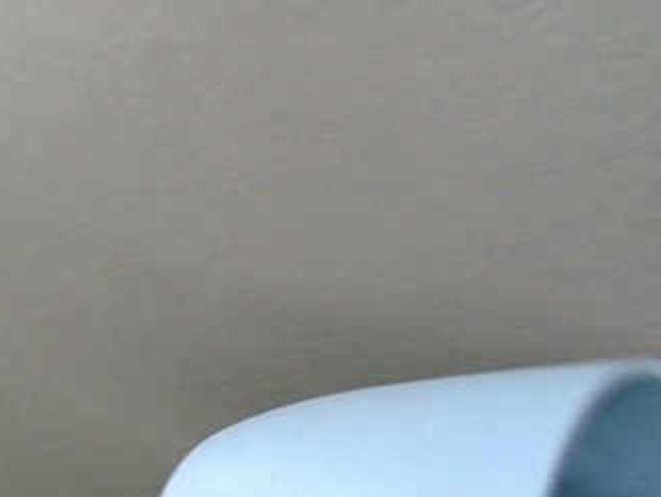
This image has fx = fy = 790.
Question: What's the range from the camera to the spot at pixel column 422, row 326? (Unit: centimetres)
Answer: 19.4 cm

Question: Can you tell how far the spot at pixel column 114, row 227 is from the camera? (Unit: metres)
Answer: 0.270 m

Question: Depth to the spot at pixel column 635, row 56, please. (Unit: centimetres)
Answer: 16.4 cm

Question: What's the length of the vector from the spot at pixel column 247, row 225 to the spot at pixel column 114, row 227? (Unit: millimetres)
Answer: 61 mm

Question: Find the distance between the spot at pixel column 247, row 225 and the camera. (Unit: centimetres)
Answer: 23.2 cm

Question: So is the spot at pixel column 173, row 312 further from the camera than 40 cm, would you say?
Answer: nope

